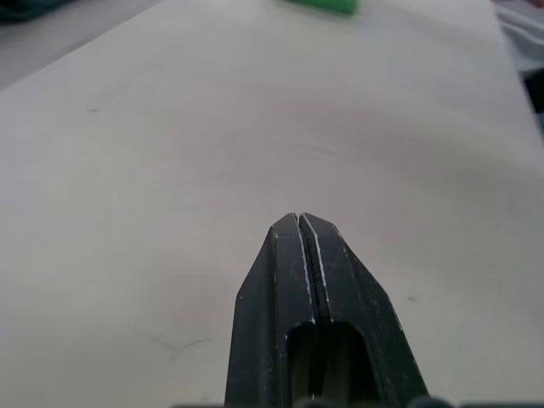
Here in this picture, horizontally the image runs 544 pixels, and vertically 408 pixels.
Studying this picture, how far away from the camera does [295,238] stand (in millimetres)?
74

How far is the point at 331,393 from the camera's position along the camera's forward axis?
65 millimetres

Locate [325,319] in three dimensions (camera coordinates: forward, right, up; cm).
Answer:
(6.0, 1.0, -2.1)

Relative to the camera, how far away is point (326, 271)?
0.219ft

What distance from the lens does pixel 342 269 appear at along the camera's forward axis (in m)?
0.07

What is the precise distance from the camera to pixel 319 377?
6.4 centimetres

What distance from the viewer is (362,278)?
0.07 meters

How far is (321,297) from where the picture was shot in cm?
6.3

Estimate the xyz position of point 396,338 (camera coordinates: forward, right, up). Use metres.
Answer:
(0.059, 0.022, -0.024)

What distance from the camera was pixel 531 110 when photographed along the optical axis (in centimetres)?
34.2

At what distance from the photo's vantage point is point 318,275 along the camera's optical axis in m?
0.07
